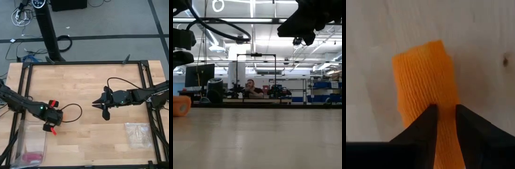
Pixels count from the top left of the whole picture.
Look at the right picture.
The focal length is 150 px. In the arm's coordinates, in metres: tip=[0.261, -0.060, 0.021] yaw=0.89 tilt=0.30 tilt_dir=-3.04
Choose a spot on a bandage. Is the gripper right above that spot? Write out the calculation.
Bandage: pixel (423, 70)
Spot straight below the gripper: (446, 112)
Gap right in the image ≈ -0.015 m
Gap up in the image ≈ 0.030 m
Image right, in the arm's axes = (cos(yaw), sin(yaw)) = (cos(0.89), sin(0.89)) = (0.629, 0.777)
Image up, in the arm's axes = (-sin(yaw), cos(yaw)) = (-0.777, 0.629)
Move = gap right × image right + gap up × image up = -0.015 × (0.629, 0.777) + 0.030 × (-0.777, 0.629) = (-0.033, 0.007) m
Goal = tip + move = (0.261, -0.060) + (-0.033, 0.007) = (0.228, -0.053) m
Distance to move = √((-0.033)² + 0.007²) = 0.034 m
Lined up (within 0.02 m)? 0.034 ≥ 0.02, so no
